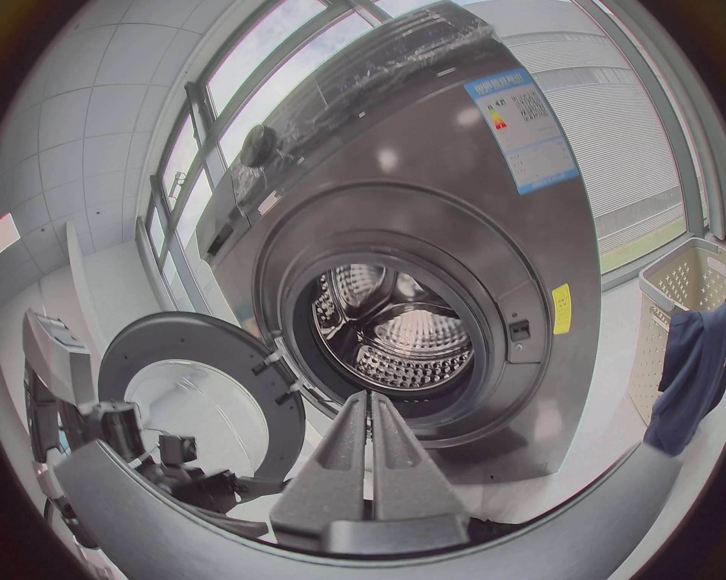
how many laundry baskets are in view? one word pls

One

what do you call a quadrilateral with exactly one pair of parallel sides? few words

A trapezoid (trapezium in UK)

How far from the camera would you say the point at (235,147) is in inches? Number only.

43.5

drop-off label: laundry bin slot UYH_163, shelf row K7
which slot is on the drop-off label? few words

Slot UYH_163

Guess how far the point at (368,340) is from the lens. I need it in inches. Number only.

25.4

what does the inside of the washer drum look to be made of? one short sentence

It looks like shiny perforated metal, probably stainless steel.

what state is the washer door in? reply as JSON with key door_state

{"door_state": "open"}

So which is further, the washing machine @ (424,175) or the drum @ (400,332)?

drum

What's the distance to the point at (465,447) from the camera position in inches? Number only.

10.5

